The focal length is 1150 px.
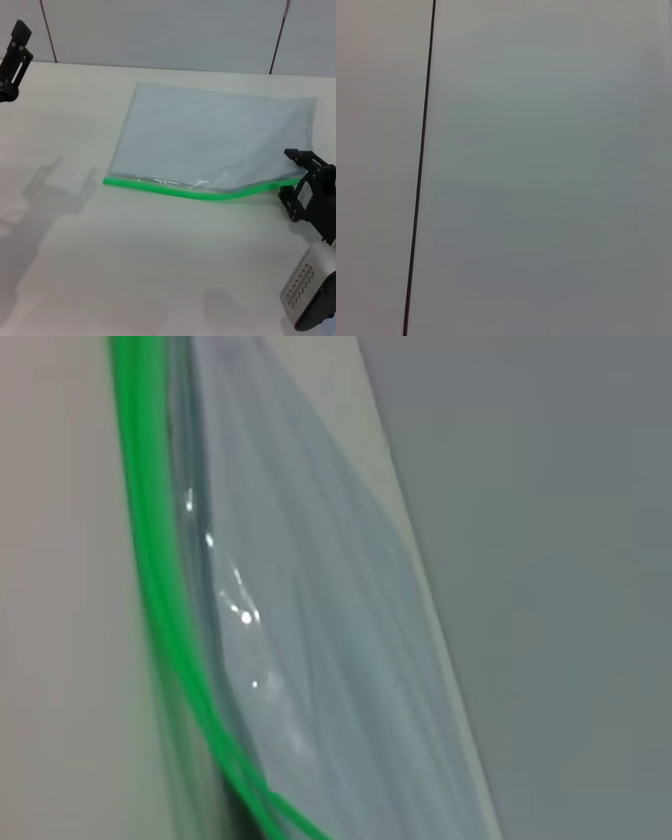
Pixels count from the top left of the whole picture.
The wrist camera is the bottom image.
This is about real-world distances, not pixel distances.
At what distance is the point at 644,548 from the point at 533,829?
0.407 feet

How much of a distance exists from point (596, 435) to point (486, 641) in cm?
10.2

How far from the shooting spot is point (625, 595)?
466 mm

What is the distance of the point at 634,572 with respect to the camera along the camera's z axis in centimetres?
46.8

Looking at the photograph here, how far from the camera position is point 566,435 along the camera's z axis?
1.636 ft

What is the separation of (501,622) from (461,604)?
1.9 cm

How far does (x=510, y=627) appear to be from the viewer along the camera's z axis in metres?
0.48

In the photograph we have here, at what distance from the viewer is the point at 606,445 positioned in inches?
19.34

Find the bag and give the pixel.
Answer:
(334,678)

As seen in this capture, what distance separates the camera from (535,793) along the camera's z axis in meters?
0.45

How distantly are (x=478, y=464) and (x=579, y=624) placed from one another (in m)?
0.09

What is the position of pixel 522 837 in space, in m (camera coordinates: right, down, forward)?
(0.074, 0.099, 0.449)

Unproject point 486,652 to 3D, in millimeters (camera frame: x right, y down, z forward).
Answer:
(63, 27, 478)

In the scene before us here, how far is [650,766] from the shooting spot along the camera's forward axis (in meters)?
0.44

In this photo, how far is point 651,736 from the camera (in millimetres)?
443

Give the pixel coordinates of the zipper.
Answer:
(162, 622)
